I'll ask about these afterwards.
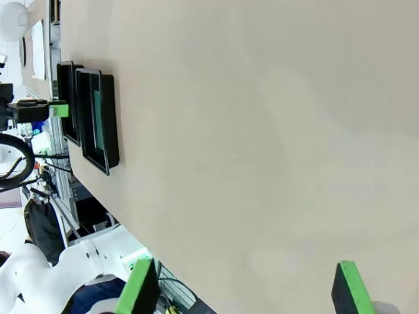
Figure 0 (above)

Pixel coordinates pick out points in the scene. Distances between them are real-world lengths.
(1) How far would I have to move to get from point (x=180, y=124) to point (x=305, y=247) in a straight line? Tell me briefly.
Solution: approx 21.6 cm
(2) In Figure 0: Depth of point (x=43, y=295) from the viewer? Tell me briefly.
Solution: About 71.6 cm.
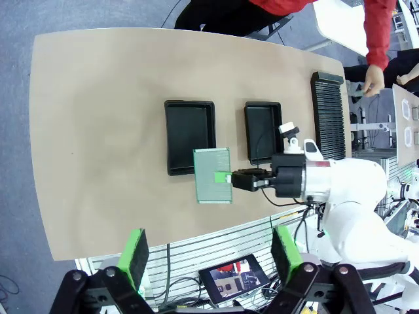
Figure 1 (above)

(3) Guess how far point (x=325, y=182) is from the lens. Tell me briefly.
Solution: Roughly 39.4 cm.
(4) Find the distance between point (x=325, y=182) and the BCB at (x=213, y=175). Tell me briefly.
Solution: Estimated: 22.8 cm.
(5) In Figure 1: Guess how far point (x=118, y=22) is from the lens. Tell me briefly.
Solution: Depth: 128.1 cm.
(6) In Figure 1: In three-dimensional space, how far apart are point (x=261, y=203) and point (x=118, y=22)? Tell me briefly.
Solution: Around 140.1 cm, point to point.
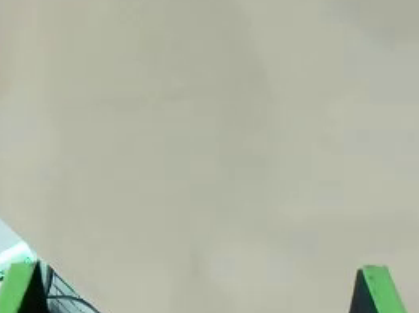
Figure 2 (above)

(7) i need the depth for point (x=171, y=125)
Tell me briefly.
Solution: Approximately 35.9 cm.
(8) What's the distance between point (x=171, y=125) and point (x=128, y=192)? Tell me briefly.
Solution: 8.3 cm
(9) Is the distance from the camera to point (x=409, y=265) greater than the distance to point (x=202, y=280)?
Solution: nope
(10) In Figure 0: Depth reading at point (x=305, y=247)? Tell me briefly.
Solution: 29.2 cm, roughly.
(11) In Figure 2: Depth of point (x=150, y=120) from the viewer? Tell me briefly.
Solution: Looks like 37.4 cm.
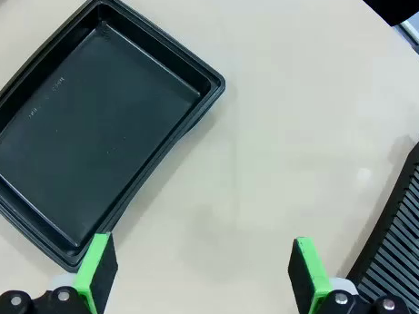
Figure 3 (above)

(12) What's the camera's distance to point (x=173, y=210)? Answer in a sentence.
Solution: It's 26.0 cm away.
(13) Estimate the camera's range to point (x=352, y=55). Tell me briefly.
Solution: Depth: 31.6 cm.
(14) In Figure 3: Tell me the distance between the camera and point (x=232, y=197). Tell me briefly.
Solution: About 27.0 cm from the camera.
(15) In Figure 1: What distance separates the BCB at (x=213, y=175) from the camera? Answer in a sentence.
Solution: Its depth is about 49.6 cm.
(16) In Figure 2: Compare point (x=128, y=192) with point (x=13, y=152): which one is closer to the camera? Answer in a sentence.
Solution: It's point (x=128, y=192).
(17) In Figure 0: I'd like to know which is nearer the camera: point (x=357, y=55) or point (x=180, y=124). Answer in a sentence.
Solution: That's point (x=357, y=55).
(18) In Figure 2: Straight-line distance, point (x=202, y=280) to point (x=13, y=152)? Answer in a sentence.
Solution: They're about 26.6 cm apart.
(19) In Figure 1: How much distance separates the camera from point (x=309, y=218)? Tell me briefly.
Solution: Roughly 102.7 cm.
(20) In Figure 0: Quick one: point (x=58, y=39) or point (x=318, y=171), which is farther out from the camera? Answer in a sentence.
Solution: I'd go with point (x=58, y=39).
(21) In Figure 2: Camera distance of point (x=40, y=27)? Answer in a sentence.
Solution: It's roughly 44.2 cm from the lens.
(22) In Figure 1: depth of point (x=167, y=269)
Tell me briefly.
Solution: Depth: 72.2 cm.
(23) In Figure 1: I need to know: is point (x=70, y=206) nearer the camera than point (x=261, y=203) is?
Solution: yep
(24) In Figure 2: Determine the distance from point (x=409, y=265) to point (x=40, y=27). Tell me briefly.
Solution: Best guess: 33.4 cm.
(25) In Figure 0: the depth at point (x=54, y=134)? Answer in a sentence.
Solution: Its depth is about 173.0 cm.
